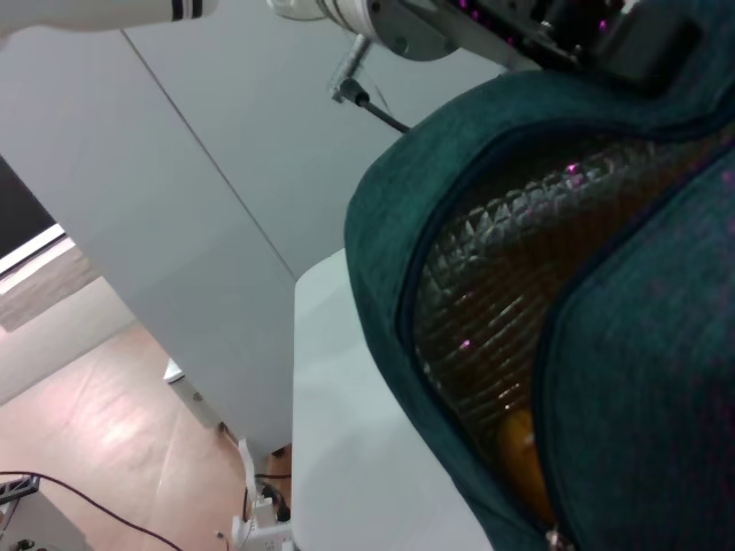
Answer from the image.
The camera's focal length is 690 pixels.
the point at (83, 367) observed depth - 130.8 inches
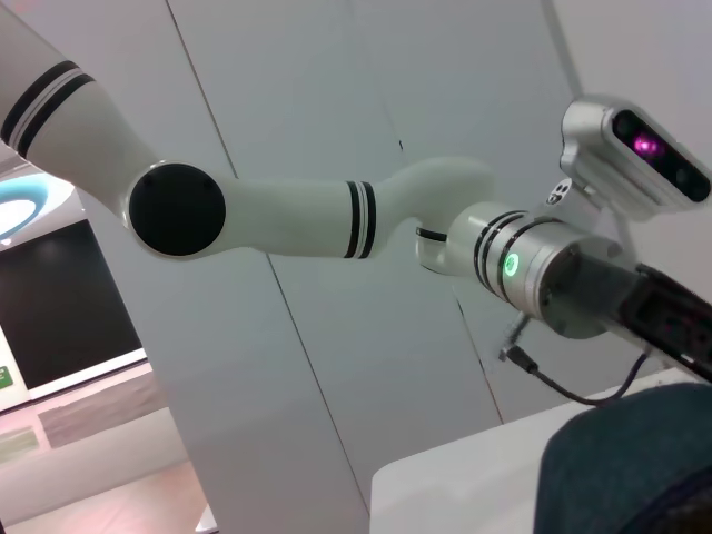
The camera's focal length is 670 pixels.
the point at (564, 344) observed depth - 60.5 inches
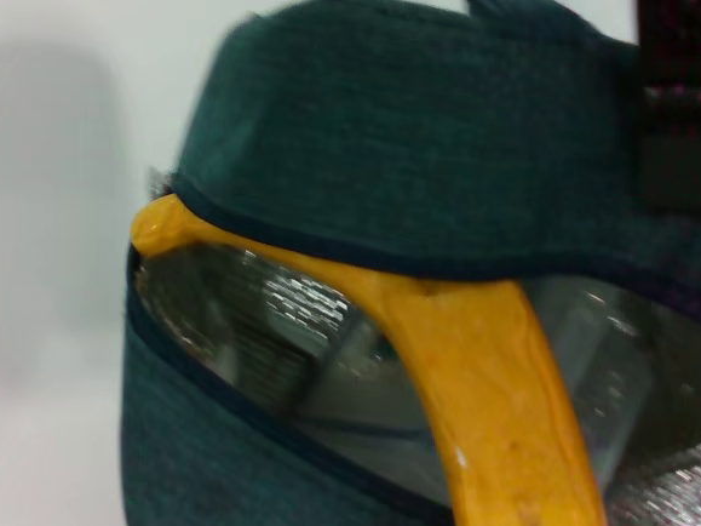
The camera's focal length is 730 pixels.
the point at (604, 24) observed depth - 16.7 inches
